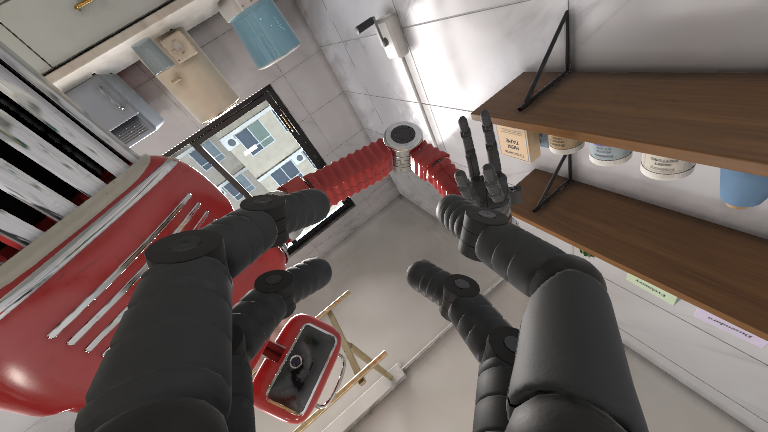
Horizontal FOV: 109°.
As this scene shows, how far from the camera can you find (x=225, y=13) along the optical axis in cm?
125.5

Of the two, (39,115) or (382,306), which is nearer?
(39,115)

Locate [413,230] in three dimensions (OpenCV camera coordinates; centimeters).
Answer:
(23.1, 11.4, 217.1)

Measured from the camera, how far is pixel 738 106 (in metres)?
0.38

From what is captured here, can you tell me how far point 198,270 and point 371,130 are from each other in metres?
2.08

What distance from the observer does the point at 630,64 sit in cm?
52.1

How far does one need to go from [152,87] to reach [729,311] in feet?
7.39

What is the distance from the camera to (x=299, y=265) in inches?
5.20

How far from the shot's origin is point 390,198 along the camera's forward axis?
99.94 inches

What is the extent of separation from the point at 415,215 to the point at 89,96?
1.92m

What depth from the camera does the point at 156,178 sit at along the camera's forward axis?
1.202ft

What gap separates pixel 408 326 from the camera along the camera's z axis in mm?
1639

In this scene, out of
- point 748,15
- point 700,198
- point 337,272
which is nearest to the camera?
point 748,15

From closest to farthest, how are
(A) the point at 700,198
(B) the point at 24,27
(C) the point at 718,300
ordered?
1. (C) the point at 718,300
2. (A) the point at 700,198
3. (B) the point at 24,27

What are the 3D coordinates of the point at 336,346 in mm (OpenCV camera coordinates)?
(-101, 276, 586)

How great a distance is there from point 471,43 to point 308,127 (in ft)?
4.58

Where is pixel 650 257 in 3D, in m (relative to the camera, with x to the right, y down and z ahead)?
(0.565, 0.088, 0.588)

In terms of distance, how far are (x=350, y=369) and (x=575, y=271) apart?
1.79 m

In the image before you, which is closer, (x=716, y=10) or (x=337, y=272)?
(x=716, y=10)

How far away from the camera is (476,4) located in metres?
0.70

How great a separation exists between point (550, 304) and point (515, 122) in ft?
2.01

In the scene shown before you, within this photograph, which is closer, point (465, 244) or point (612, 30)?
point (465, 244)

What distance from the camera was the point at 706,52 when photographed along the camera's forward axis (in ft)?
1.42
